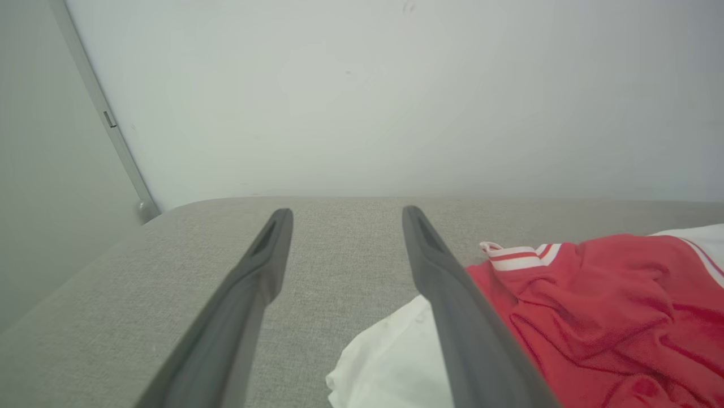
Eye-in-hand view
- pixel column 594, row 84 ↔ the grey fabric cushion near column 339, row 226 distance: 497 millimeters
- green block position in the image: green block not found
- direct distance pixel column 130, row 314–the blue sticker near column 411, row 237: can't see any blue sticker
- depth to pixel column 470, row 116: 510 millimeters
